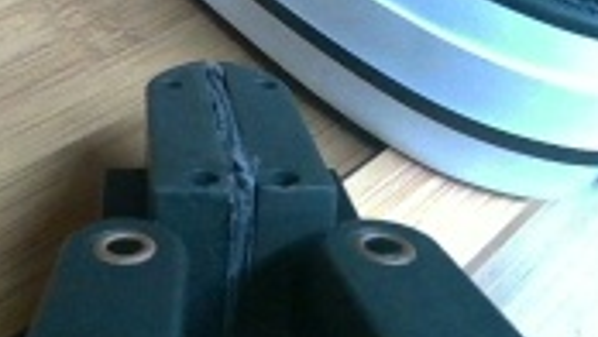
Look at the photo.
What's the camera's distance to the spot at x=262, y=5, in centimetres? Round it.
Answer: I'd estimate 12cm.
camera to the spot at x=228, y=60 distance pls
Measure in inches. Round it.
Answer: It's about 5in away.
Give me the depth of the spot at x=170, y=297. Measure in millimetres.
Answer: I'd say 65mm.
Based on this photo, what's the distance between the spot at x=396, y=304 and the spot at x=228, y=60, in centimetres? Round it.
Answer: About 8cm, straight-line.
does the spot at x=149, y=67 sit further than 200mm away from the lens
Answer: no
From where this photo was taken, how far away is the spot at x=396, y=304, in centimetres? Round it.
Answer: It's 7cm away.
